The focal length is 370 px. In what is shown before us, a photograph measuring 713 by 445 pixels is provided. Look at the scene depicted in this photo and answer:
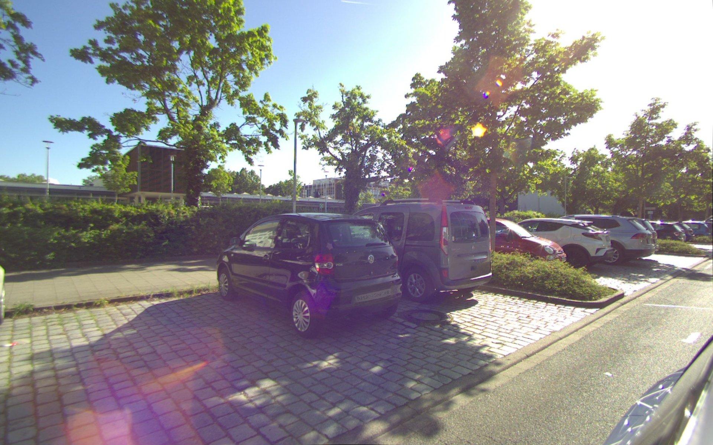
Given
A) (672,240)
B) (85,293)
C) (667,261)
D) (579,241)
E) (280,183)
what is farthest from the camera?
(280,183)

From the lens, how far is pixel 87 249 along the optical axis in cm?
936

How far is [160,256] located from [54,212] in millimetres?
2744

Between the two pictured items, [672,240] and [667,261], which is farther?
[672,240]

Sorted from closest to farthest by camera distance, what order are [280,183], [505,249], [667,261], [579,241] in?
[505,249] < [579,241] < [667,261] < [280,183]

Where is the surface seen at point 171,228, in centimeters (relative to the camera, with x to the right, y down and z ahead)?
(-526, 30, 1074)

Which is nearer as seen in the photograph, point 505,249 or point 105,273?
point 105,273

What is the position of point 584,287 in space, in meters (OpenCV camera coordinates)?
(4.46, 1.27, 7.05)

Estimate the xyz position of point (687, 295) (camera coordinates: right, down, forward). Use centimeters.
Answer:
(676, 150, 743)

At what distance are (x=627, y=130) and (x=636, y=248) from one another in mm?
8159

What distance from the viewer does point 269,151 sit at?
14649mm

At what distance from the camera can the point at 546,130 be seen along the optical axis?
8.33 metres

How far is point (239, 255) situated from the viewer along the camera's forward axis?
241 inches

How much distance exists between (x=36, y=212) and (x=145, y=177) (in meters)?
31.3

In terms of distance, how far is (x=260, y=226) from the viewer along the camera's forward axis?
5.83m

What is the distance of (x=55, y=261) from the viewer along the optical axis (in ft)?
29.1

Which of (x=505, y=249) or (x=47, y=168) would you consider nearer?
(x=505, y=249)

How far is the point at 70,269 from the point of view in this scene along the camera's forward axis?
28.2ft

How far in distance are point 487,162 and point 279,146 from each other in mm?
7047

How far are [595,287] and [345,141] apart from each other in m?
12.6

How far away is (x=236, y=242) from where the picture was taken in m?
5.97

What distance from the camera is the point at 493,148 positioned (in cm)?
842

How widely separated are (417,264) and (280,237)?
8.59 feet
